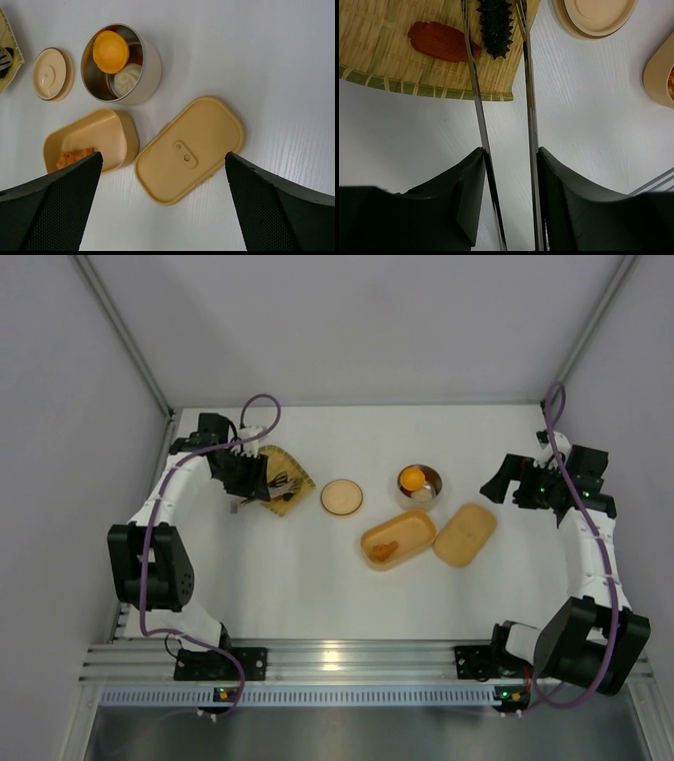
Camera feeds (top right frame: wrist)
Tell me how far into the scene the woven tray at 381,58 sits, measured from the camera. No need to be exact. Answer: 19 cm.
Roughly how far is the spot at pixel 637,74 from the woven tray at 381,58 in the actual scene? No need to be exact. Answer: 33 cm.
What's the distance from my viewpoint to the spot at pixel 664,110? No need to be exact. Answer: 34 cm.
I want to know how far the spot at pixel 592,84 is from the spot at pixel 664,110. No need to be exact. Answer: 16 cm.
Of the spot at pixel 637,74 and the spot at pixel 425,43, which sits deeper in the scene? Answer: The spot at pixel 637,74.
